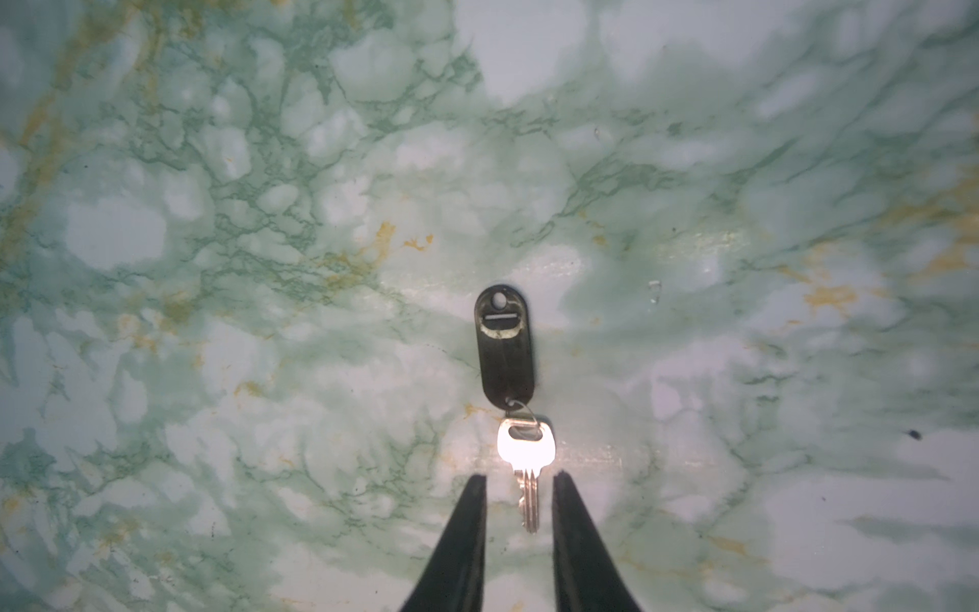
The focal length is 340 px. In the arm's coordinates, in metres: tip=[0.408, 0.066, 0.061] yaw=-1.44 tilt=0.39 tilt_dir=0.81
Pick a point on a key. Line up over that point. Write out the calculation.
Key: pixel (528, 453)
Spot straight below the gripper: (543, 407)
Error right in the picture ≈ -0.006 m
Error up in the picture ≈ -0.019 m
Picture right, in the arm's axes = (cos(yaw), sin(yaw)) = (cos(-1.44), sin(-1.44)) = (0.130, -0.991)
Picture up, in the arm's axes = (-sin(yaw), cos(yaw)) = (0.991, 0.130)
Move = error right × picture right + error up × picture up = -0.006 × (0.130, -0.991) + (-0.019) × (0.991, 0.130) = (-0.020, 0.003) m
New position = tip + move = (0.408, 0.066) + (-0.020, 0.003) = (0.388, 0.069) m
Length of the move = √((-0.020)² + 0.003²) = 0.02022 m
Lined up before moving (within 0.02 m)? 0.02022 ≥ 0.02, so no
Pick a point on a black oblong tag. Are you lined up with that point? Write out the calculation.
Black oblong tag: pixel (501, 307)
Spot straight below the gripper: (543, 407)
Error right in the picture ≈ -0.016 m
Error up in the picture ≈ 0.039 m
Picture right, in the arm's axes = (cos(yaw), sin(yaw)) = (cos(-1.44), sin(-1.44)) = (0.130, -0.991)
Picture up, in the arm's axes = (-sin(yaw), cos(yaw)) = (0.991, 0.130)
Move = error right × picture right + error up × picture up = -0.016 × (0.130, -0.991) + 0.039 × (0.991, 0.130) = (0.037, 0.021) m
New position = tip + move = (0.408, 0.066) + (0.037, 0.021) = (0.445, 0.087) m
Length of the move = √(0.037² + 0.021²) = 0.043 m
Lined up (within 0.02 m)? 0.043 ≥ 0.02, so no
